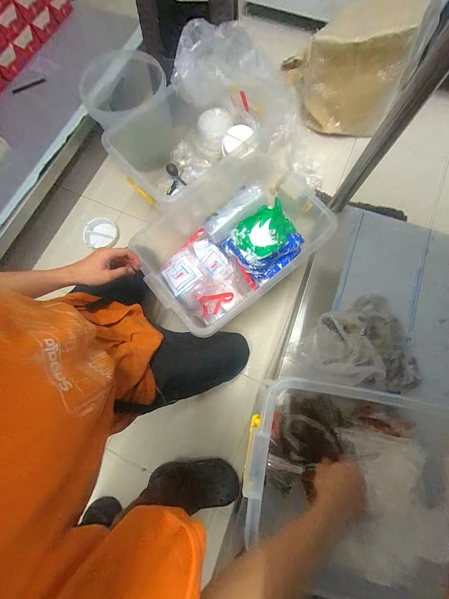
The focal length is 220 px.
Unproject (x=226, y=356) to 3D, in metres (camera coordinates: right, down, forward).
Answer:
(0.006, 0.164, 0.633)

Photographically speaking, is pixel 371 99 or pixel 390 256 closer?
pixel 390 256

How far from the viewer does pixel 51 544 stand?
0.175m

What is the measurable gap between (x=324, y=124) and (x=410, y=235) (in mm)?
666

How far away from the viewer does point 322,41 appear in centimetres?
78.9

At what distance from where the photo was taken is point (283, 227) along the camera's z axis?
74.1cm

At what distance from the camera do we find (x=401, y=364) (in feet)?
1.738

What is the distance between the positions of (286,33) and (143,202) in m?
1.345

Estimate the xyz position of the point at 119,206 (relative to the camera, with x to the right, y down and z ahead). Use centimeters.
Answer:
(-44.3, -39.2, 92.2)

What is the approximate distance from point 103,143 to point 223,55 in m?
0.495

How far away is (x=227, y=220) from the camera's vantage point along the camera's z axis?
0.712 m

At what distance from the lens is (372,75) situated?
835 mm

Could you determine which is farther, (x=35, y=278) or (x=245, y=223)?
(x=245, y=223)

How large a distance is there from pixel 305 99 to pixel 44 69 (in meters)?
1.113

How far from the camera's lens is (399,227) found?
67.0 cm

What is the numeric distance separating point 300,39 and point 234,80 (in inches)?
33.47

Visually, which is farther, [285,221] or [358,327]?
[285,221]

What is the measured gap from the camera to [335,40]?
0.771 metres

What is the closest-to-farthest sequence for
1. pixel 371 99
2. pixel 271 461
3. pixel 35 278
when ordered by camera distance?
1. pixel 35 278
2. pixel 271 461
3. pixel 371 99

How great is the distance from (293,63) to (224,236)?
1.102 m

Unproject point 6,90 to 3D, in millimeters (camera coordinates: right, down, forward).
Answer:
(-843, -810, 849)

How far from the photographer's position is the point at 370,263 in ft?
2.256

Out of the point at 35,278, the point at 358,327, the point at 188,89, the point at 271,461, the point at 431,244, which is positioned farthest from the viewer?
the point at 188,89
